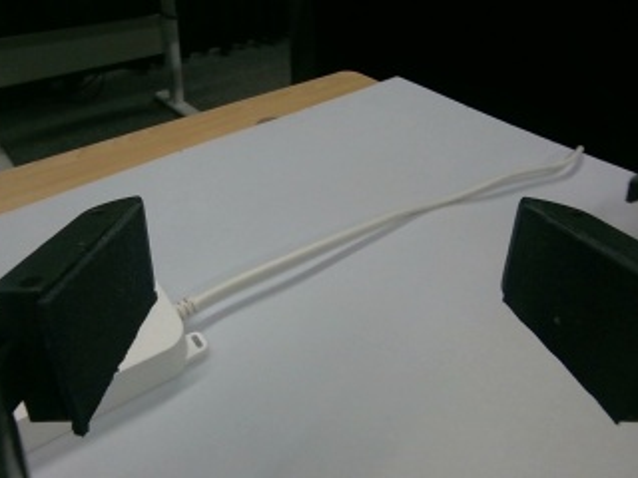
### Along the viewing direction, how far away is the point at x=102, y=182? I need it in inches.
The camera is separated from the point at x=102, y=182 by 16.1 inches.

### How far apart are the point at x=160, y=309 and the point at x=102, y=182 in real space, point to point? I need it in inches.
The actual distance between the point at x=160, y=309 and the point at x=102, y=182 is close to 8.2 inches.

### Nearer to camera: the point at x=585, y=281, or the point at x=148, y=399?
Depth-wise, of the point at x=585, y=281 and the point at x=148, y=399, the nearer is the point at x=585, y=281.

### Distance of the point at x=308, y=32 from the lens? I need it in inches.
Along the camera's viewing axis, the point at x=308, y=32 is 51.1 inches out.

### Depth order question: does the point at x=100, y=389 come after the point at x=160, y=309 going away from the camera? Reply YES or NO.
NO.

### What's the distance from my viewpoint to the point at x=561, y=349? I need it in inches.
The point at x=561, y=349 is at a depth of 3.4 inches.

